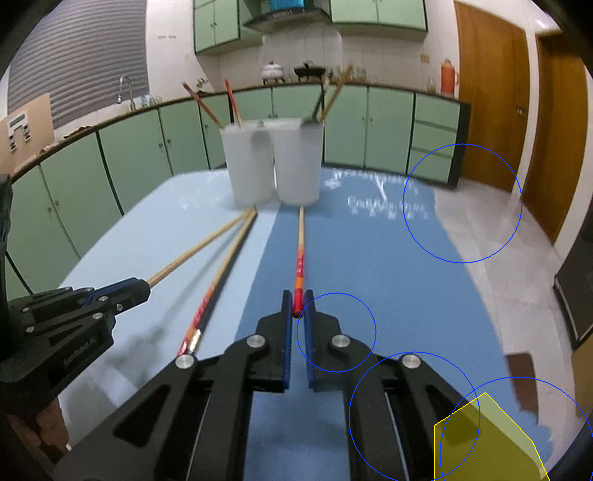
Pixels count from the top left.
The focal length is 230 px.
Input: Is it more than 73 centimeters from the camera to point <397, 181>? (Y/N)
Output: N
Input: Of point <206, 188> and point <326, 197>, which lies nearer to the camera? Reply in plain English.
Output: Looks like point <326, 197>.
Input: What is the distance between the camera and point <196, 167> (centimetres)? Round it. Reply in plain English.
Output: I'd estimate 174 centimeters.
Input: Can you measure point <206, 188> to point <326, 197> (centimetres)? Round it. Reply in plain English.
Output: I get 24 centimeters.
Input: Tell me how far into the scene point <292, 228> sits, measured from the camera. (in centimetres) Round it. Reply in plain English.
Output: 30 centimeters, roughly.
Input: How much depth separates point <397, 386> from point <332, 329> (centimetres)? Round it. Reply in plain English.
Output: Roughly 3 centimeters farther from the camera.
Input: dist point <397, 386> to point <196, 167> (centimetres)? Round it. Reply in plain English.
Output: It comes to 203 centimeters.
